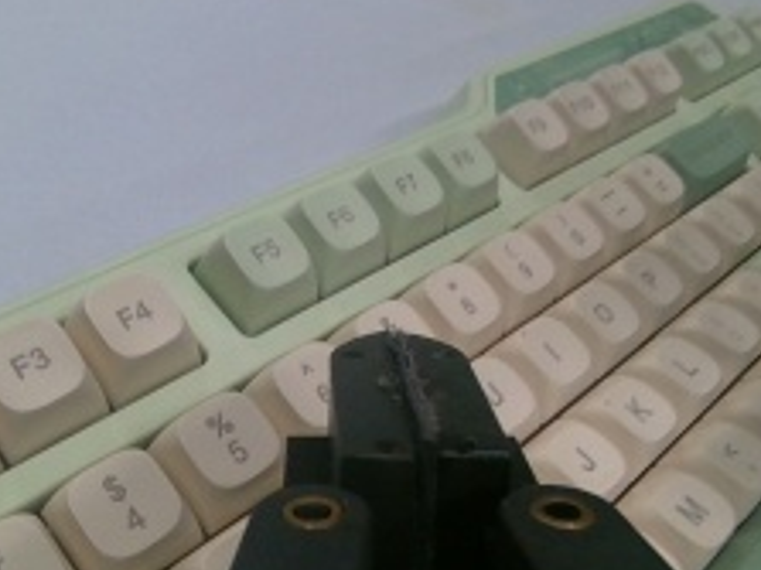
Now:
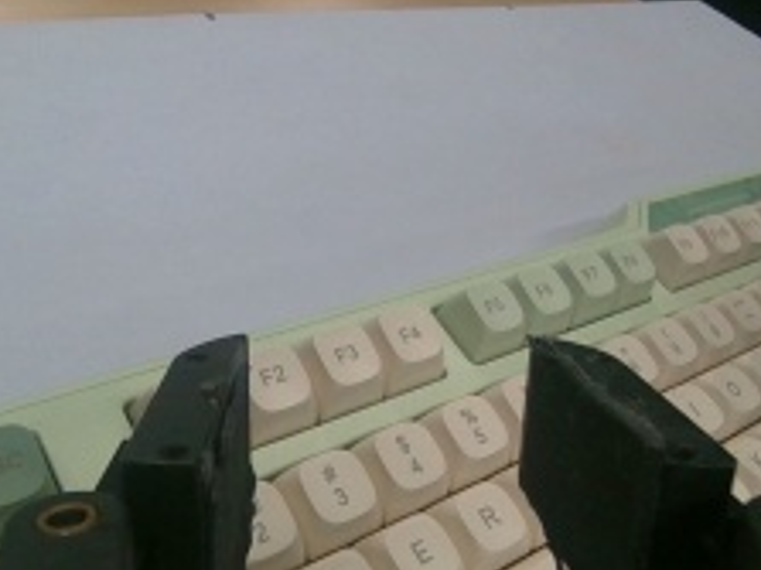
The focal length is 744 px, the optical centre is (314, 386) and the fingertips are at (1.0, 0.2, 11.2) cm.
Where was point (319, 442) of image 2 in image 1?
[7, 494]
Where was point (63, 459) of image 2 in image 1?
out of view
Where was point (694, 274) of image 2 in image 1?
[552, 164]
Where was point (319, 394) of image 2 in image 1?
out of view
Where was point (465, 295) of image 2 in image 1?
[222, 243]
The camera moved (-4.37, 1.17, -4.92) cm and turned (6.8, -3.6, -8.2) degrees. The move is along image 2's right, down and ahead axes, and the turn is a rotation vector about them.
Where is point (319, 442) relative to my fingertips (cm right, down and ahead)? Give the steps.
Match in image 1: (7, 494)
Lens distortion: small
With the camera's turn undone = (7, 494) rotated by (-6.8, 3.6, 8.2) degrees = (36, 540)
Shift in x = 36 - 319 = -283 px
Pixels from centre = 36 - 314 = -278 px
Depth = (focal length * move right - pixels from centre * move ahead) / shift = (744 * (-4.37) - (-278) * (-4.92)) / (-283) = (-3251.28 - 1367.76) / (-283) = -4619.04 / (-283) = 16.3 cm
Right of the camera = (x - centre x) * depth / focal length = (319 - 314) * 16.3 / 744 = 0.1 cm
Down from the camera = (y - centre y) * depth / focal length = (442 - 386) * 16.3 / 744 = 1.2 cm
Offset = (right, down, depth) - fingertips = (0.1, 1.2, 16.3) - (1.0, 0.2, 11.2) = (-0.9, 1.0, 5.1) cm
If I closed now, would that point be between the fingertips? no
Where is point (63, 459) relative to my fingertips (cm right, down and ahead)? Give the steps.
Match in image 1: out of view, so can't triangulate
Estimated depth: about 14.3 cm
Right of the camera = (x - centre x) * depth / focal length = (63 - 314) * 14.3 / 744 = -4.8 cm
Down from the camera = (y - centre y) * depth / focal length = (459 - 386) * 14.3 / 744 = 1.4 cm
Offset = (right, down, depth) - fingertips = (-4.8, 1.4, 14.3) - (1.0, 0.2, 11.2) = (-5.8, 1.2, 3.1) cm
If I closed now, would that point be between the fingertips? no
